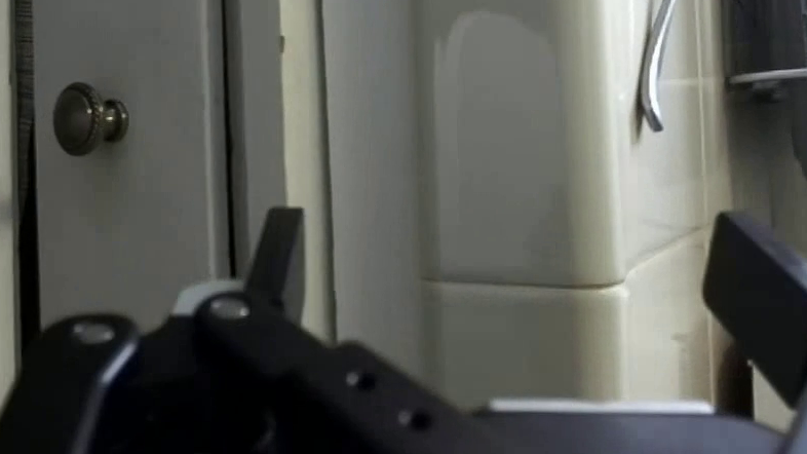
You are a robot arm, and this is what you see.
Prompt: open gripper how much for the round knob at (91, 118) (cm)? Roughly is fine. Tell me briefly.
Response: Roughly 3 cm.

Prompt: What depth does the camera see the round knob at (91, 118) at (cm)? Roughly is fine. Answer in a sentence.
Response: It's 30 cm away.

